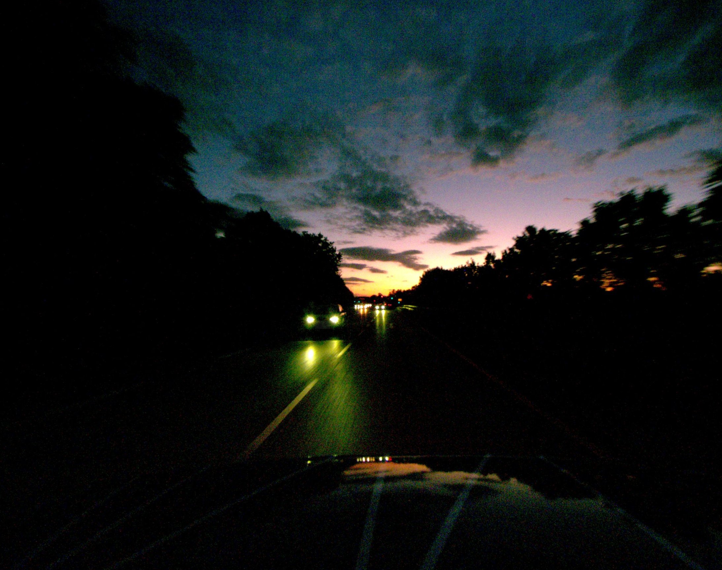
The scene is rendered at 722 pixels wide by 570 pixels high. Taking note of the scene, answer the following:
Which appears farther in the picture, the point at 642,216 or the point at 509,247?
the point at 509,247

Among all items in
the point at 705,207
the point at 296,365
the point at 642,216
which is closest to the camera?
the point at 296,365

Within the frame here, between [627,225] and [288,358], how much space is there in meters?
26.7

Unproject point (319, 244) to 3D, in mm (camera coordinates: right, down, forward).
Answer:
(-8669, -8198, 64176)

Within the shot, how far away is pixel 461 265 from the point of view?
2698 inches

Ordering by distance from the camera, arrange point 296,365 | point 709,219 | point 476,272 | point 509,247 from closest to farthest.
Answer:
point 296,365
point 709,219
point 509,247
point 476,272

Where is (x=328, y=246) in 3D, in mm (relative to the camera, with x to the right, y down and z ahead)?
(-6637, -7957, 63944)

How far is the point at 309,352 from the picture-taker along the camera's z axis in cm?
1072

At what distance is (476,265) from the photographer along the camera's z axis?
63.0m

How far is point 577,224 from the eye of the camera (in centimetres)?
2407

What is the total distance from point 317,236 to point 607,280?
5456 centimetres

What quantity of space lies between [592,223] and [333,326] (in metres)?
21.5

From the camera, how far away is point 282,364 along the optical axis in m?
8.76

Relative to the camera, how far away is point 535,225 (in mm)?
34177

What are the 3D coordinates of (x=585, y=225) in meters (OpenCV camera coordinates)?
(18.34, -4.92, 23.50)

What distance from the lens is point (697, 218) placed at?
1486 centimetres

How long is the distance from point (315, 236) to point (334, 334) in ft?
165

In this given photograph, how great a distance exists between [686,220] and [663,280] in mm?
4263

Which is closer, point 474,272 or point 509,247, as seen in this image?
point 509,247

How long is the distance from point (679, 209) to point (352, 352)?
2364 centimetres

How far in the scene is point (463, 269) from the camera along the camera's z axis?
66.6 m

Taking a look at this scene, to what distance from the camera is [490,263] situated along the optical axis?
168ft

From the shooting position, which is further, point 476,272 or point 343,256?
point 343,256
